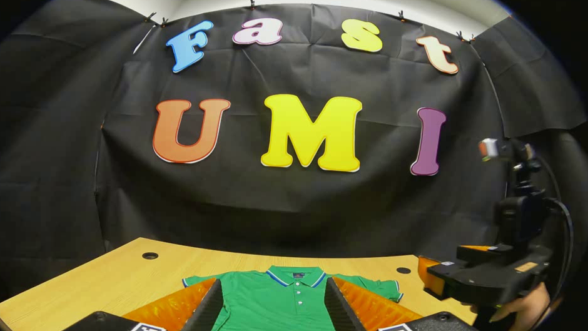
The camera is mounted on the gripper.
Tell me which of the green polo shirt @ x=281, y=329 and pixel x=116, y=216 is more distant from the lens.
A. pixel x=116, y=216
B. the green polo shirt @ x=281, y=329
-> A
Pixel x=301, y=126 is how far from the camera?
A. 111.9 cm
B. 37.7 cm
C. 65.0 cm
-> C
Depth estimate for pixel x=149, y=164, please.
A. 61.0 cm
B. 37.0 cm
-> A
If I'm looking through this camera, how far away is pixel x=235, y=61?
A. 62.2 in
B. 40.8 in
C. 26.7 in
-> C
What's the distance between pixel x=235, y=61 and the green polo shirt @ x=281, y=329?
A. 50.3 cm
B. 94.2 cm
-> B
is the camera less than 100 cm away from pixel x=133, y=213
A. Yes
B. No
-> A
